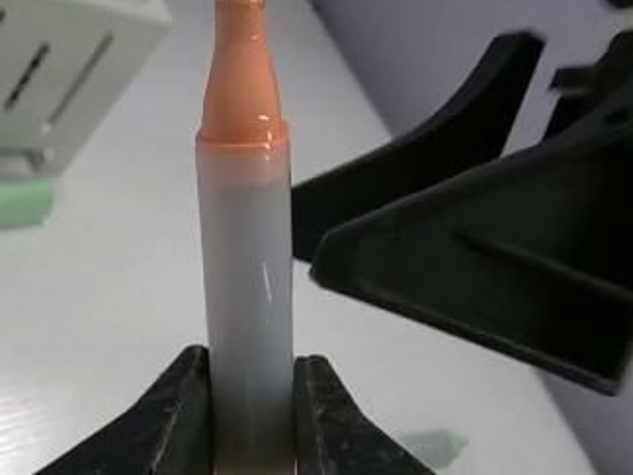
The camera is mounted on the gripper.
**Depth comparison between point <360, 372> and point <96, 210>: which is farther? Use a full sentence.**
Between point <360, 372> and point <96, 210>, the more distant from the lens is point <360, 372>.

**Depth comparison between point <100, 180> and point <417, 393>: which is farther? Use a full sentence.**
Between point <100, 180> and point <417, 393>, the more distant from the lens is point <417, 393>.

**Depth comparison between point <6, 345> and point <522, 464>: which is farther? Use a full sentence.**
Between point <6, 345> and point <522, 464>, the more distant from the lens is point <522, 464>.

**what is distance of point <313, 83> to the camera
Report lengths in centimeters. Use a full sentence.**
The distance between the lens and point <313, 83> is 80.7 centimetres.

